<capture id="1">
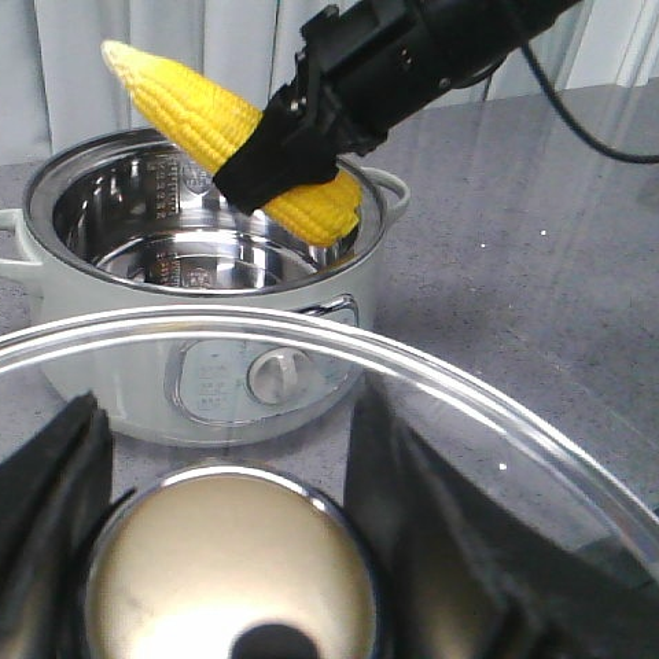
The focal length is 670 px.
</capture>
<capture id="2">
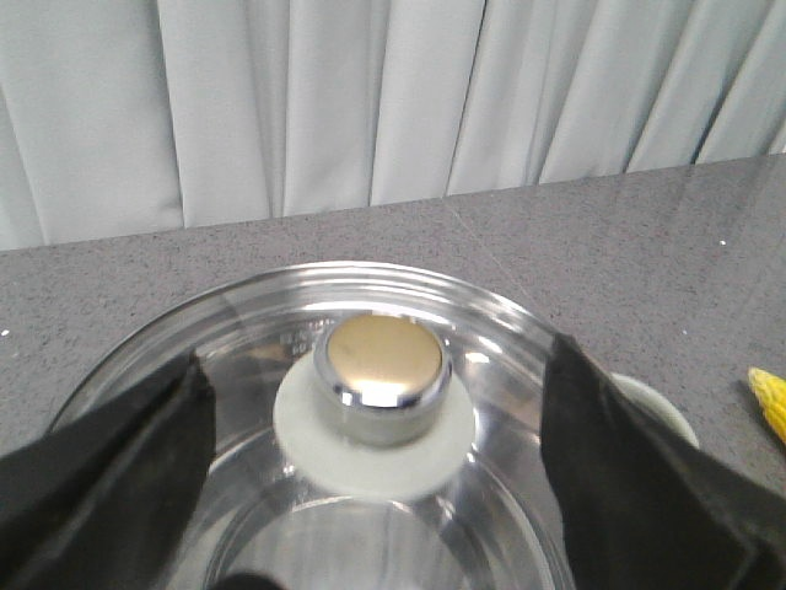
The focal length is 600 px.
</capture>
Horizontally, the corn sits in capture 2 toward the right.
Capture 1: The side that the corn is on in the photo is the left.
